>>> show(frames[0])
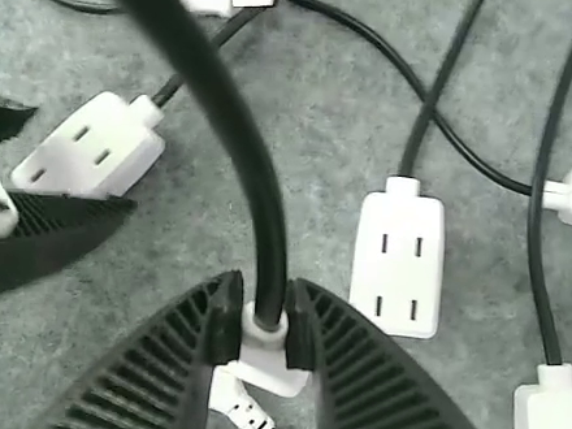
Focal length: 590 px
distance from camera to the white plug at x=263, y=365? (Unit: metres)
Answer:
The white plug at x=263, y=365 sits 0.13 m from the camera.
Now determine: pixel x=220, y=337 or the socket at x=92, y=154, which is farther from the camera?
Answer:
From the camera's viewpoint, the farther of pixel x=220, y=337 and the socket at x=92, y=154 is the socket at x=92, y=154.
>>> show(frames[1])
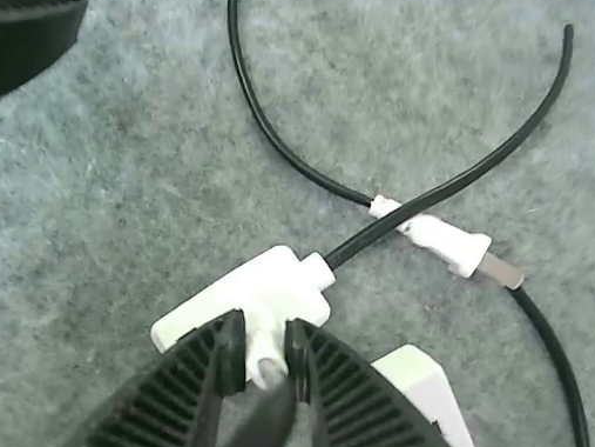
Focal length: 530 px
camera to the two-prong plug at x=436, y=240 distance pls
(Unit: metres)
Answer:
From the viewpoint of this photo, the two-prong plug at x=436, y=240 is 0.18 m away.
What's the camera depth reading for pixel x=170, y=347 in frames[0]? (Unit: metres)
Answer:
From the lens, pixel x=170, y=347 in frames[0] is about 0.10 m away.
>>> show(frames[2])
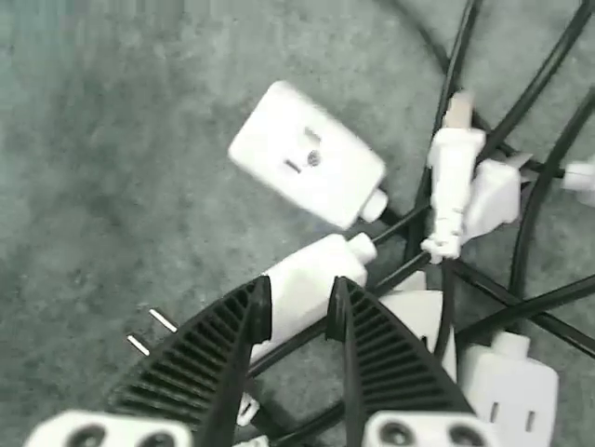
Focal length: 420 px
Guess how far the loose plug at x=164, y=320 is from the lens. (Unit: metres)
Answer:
Measured from the camera, the loose plug at x=164, y=320 is 0.17 m away.
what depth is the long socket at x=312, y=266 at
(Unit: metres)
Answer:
The long socket at x=312, y=266 appears at a camera distance of 0.15 m.
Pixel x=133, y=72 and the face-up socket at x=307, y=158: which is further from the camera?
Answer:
Comparing the face-up socket at x=307, y=158 and pixel x=133, y=72, the more distant object is pixel x=133, y=72.
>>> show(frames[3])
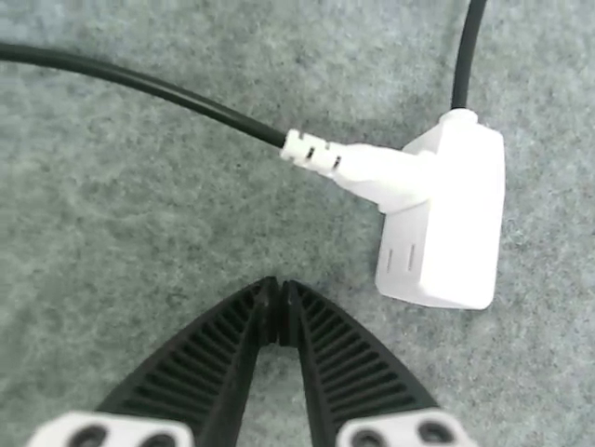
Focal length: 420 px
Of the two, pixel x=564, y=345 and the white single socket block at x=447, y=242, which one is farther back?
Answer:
For pixel x=564, y=345 versus the white single socket block at x=447, y=242, the deeper object is pixel x=564, y=345.
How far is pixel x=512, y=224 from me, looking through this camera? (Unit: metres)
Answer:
Seen from the camera, pixel x=512, y=224 lies at a depth of 0.15 m.
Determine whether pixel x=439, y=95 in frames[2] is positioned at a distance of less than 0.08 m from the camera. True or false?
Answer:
false
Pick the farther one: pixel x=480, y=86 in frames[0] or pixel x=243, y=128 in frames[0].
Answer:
Of the pair pixel x=480, y=86 in frames[0] and pixel x=243, y=128 in frames[0], the one farther out is pixel x=480, y=86 in frames[0].
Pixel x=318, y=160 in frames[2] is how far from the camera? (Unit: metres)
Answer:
Pixel x=318, y=160 in frames[2] appears at a camera distance of 0.15 m.
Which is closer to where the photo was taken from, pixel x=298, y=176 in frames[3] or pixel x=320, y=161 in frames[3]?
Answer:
Of pixel x=298, y=176 in frames[3] and pixel x=320, y=161 in frames[3], the one in front from the camera's view is pixel x=320, y=161 in frames[3].
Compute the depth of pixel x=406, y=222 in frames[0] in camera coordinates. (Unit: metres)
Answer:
From the lens, pixel x=406, y=222 in frames[0] is about 0.21 m away.
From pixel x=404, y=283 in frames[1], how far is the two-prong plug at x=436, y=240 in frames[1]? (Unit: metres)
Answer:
The actual distance between pixel x=404, y=283 in frames[1] and the two-prong plug at x=436, y=240 in frames[1] is close to 0.02 m.
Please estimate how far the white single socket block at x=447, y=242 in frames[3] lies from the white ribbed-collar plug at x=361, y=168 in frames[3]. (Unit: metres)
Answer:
The vector from the white single socket block at x=447, y=242 in frames[3] to the white ribbed-collar plug at x=361, y=168 in frames[3] has a length of 0.03 m.
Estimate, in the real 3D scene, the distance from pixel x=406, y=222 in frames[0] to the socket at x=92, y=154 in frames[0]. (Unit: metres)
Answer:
The distance separating pixel x=406, y=222 in frames[0] and the socket at x=92, y=154 in frames[0] is roughly 0.11 m.
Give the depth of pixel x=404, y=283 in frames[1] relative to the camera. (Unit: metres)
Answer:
The photo places pixel x=404, y=283 in frames[1] at a depth of 0.19 m.
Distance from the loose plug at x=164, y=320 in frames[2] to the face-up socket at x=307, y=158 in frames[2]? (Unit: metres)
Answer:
The face-up socket at x=307, y=158 in frames[2] and the loose plug at x=164, y=320 in frames[2] sit about 0.09 m from each other.
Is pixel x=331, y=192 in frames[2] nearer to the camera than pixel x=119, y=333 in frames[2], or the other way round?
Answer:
Between pixel x=119, y=333 in frames[2] and pixel x=331, y=192 in frames[2], the one that comes first in depth is pixel x=331, y=192 in frames[2].
